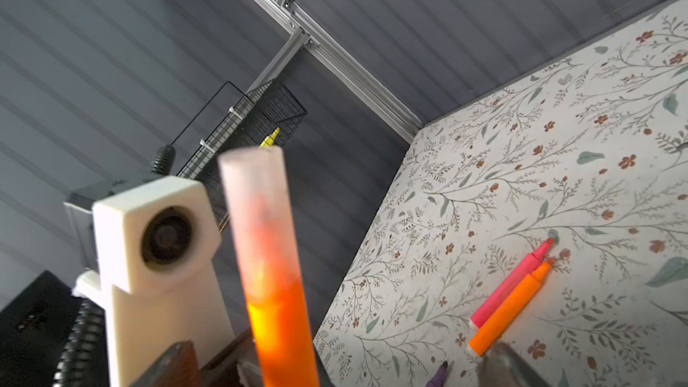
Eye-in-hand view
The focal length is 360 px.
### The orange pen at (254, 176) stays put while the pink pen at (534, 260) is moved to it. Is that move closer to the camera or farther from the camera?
closer

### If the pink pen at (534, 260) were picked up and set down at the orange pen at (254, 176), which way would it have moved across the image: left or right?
left

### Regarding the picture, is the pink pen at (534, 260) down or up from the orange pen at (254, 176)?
down

